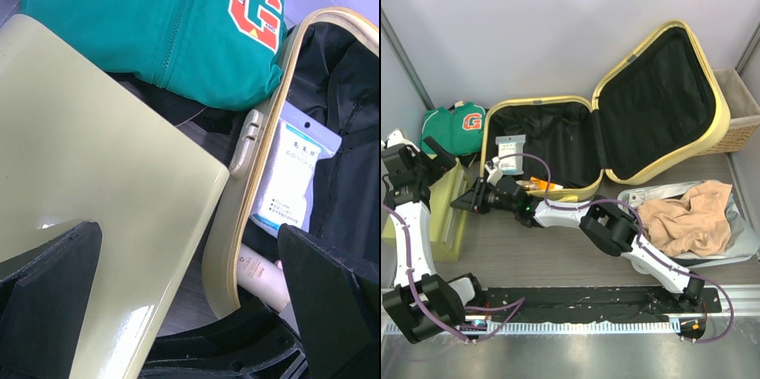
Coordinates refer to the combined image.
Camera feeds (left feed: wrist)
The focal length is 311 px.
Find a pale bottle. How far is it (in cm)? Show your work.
Position in the image: (262, 276)
Edges: (252, 293), (272, 263)
Size in pixels = √((272 - 252)² + (293 - 263)²) = 36 px
Real size ≈ 4.0 cm
Distance = focal length × real size / size in pixels = 311 × 4.0 / 36 = 34.6 cm
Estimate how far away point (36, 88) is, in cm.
14.9
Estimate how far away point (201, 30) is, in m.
0.302
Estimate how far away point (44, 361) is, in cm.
9.3
